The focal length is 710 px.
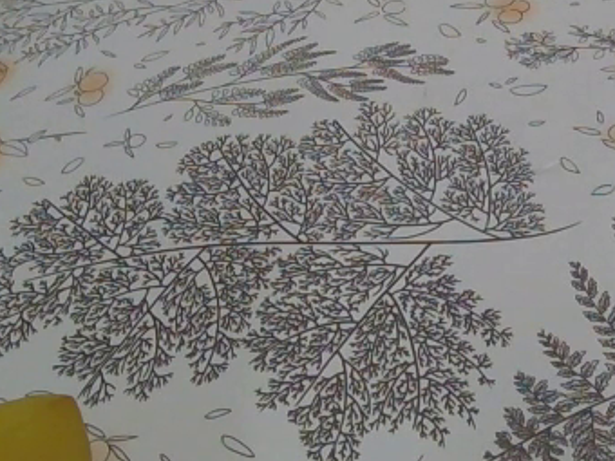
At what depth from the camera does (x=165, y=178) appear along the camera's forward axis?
0.723ft

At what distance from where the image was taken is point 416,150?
0.672 feet

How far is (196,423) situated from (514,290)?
0.082 meters

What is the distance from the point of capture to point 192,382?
0.180 meters

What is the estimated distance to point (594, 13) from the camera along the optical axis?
8.71 inches

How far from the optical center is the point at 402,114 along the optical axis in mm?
214

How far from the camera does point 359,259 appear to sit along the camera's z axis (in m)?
0.188

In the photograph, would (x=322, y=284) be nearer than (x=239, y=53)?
Yes

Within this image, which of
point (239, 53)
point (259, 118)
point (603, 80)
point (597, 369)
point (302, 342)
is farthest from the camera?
point (239, 53)

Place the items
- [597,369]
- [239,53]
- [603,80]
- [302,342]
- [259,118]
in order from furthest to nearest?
[239,53] → [259,118] → [603,80] → [302,342] → [597,369]

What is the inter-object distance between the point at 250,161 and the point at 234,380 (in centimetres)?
6.9

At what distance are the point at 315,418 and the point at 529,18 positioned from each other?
0.147 meters

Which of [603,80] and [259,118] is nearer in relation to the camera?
[603,80]

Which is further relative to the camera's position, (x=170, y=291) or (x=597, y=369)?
(x=170, y=291)

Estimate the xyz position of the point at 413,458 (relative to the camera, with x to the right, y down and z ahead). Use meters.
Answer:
(0.023, 0.050, 0.157)

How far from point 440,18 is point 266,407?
0.464 feet

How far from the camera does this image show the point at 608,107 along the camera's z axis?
0.197m

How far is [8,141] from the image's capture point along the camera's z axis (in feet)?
0.803

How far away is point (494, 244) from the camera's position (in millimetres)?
181

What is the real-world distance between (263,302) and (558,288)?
0.246ft

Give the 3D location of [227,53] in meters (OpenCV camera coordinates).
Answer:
(-0.028, -0.062, 0.248)

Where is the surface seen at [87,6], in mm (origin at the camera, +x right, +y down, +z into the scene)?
(-84, -87, 281)

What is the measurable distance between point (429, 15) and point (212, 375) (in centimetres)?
14.0
